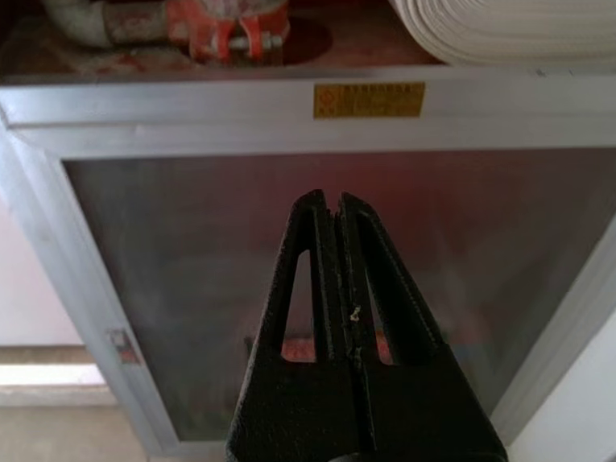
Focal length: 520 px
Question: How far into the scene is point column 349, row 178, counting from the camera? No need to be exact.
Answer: The camera is 50 cm from point column 349, row 178.

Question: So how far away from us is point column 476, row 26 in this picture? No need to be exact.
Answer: The depth is 43 cm.

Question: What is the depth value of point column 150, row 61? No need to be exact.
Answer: I'd estimate 47 cm.

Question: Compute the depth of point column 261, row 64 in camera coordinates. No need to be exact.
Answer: The camera is 45 cm from point column 261, row 64.

